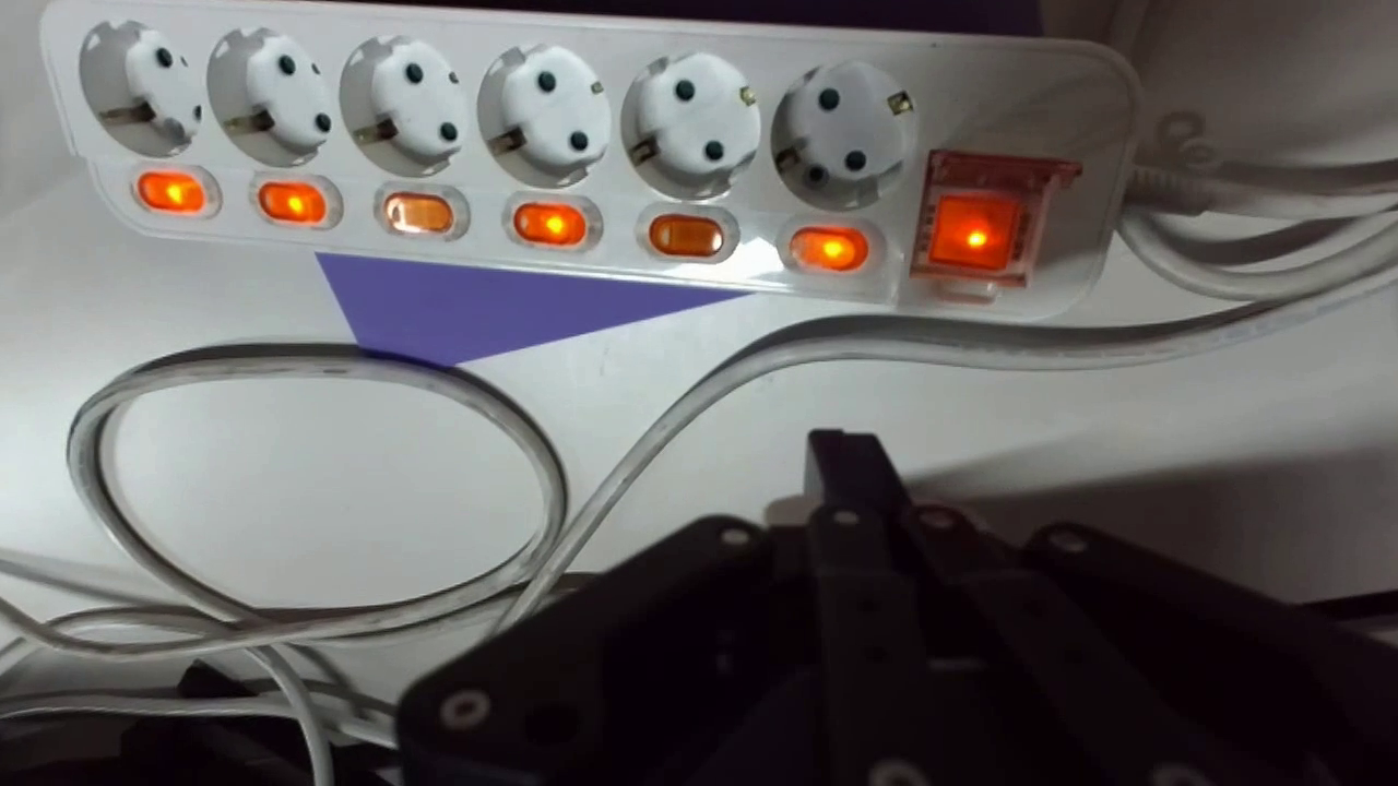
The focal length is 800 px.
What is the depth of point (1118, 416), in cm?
28.1
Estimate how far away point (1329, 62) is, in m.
0.226
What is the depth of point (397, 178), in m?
0.240
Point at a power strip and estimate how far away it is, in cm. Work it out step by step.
Position in the image: (706, 154)
Opposite edges: (65, 127), (1122, 186)
Apparent size = √((1122 - 65)² + (186 - 127)²) = 1059 px
True size ≈ 31.2 cm
Depth = focal length · true size / apparent size = 800 · 31.2 / 1059 = 23.6 cm
